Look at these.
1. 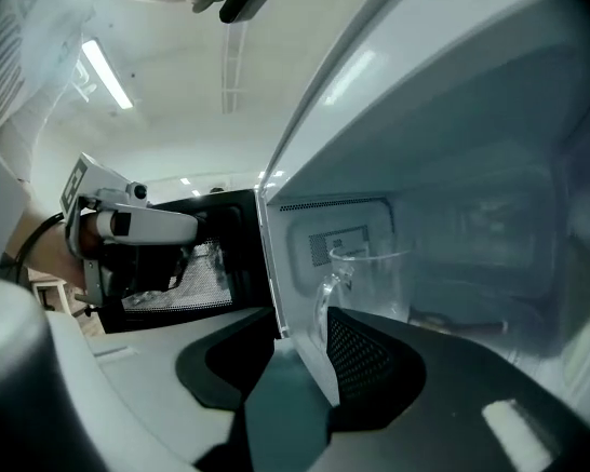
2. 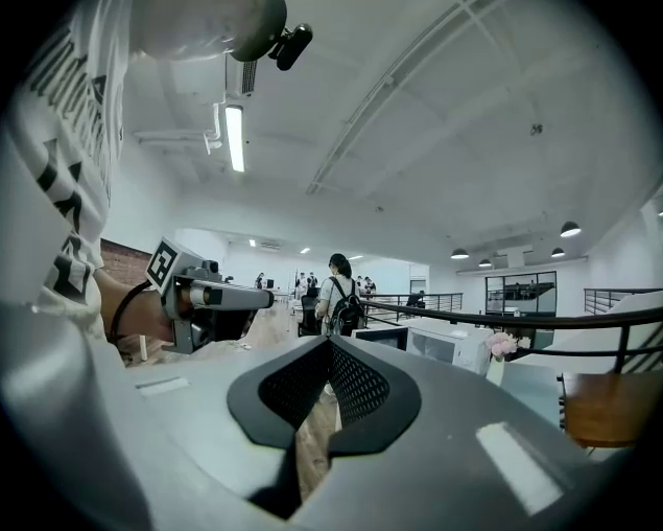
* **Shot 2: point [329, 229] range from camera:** 3.88 m
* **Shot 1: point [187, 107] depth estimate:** 2.30 m
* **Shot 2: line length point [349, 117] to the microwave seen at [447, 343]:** 2.75 m
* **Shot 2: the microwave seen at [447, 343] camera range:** 0.67 m
